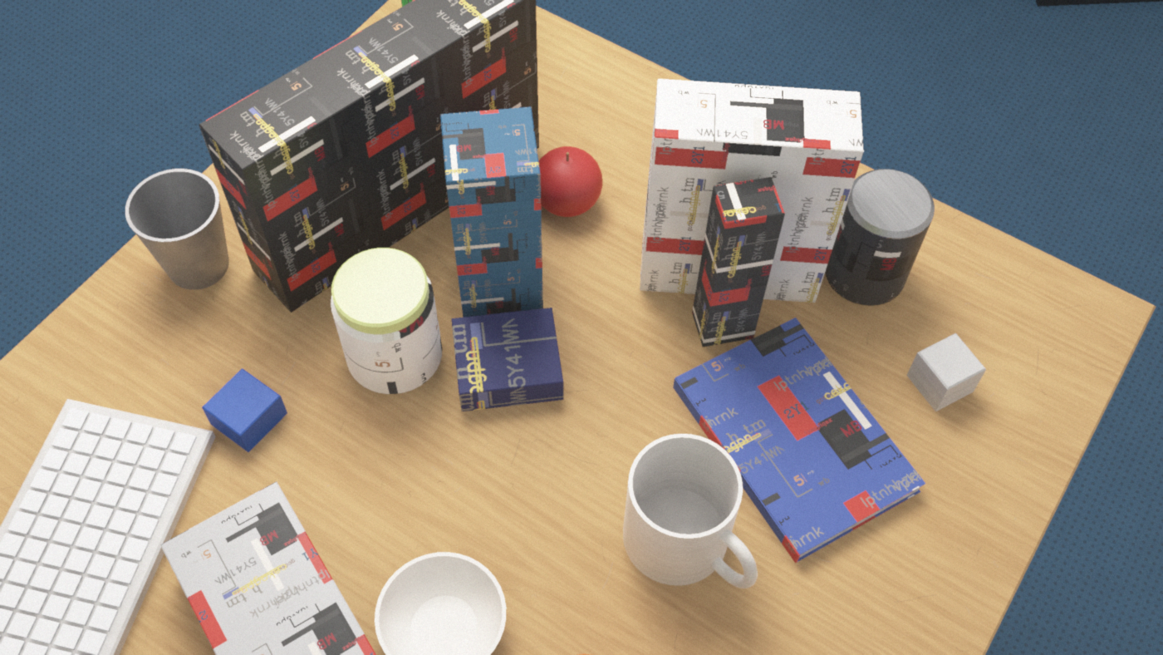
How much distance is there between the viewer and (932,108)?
2.25 meters

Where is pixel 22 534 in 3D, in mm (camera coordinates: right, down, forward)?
(-439, 163, 958)

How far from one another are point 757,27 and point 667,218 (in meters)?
1.45

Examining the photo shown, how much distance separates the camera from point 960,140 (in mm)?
2205

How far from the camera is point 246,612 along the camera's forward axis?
0.88 m

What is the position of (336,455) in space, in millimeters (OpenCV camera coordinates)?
(-203, 106, 1015)

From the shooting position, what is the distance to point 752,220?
0.93 meters

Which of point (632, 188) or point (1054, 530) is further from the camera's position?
point (1054, 530)

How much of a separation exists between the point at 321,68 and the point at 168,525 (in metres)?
0.38

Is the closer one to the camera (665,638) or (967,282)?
(665,638)

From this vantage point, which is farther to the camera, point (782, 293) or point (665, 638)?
point (782, 293)

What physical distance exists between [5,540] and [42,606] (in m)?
0.07

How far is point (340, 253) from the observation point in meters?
1.08

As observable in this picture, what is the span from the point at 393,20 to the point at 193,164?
49.58 inches

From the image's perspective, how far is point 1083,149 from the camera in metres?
2.20

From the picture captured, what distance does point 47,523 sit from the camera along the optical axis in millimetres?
961

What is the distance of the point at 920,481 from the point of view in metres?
0.99
